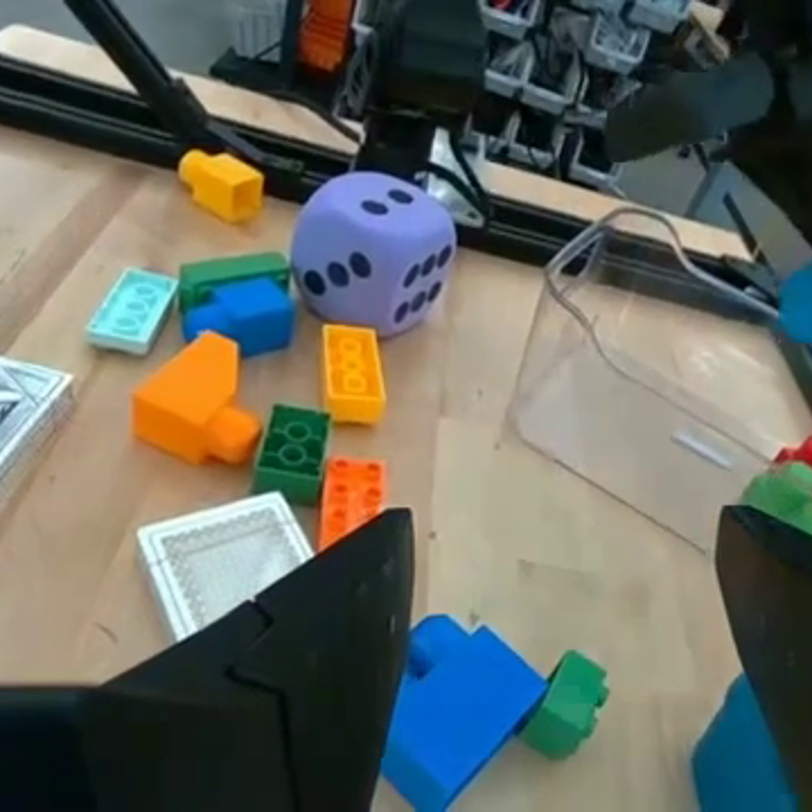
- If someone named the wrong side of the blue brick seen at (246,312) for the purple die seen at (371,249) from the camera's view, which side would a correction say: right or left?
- right
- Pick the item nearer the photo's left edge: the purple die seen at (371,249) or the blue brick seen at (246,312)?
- the blue brick
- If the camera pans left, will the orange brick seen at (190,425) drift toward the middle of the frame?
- yes
